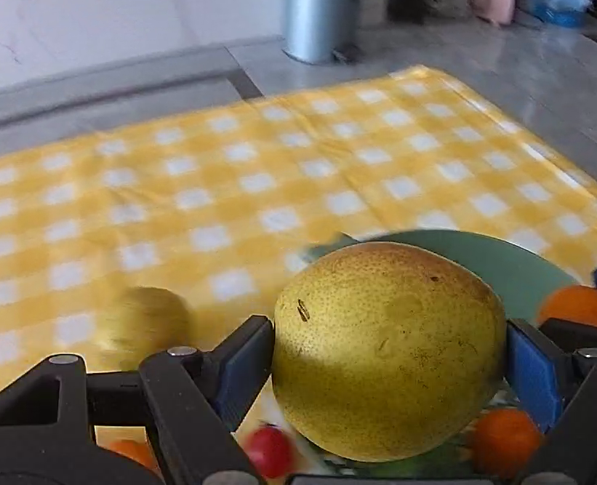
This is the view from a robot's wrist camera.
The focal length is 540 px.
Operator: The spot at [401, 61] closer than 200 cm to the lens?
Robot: yep
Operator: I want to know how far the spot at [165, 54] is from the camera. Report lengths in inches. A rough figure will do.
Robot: Roughly 65 in.
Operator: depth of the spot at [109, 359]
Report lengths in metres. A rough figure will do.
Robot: Looks like 0.30 m.
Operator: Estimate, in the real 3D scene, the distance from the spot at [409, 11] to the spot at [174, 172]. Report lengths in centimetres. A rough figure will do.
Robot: Just about 172 cm.
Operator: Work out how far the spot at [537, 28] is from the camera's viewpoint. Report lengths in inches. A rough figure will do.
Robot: Approximately 81 in.
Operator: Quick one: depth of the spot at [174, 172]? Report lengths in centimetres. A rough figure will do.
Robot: Approximately 50 cm.
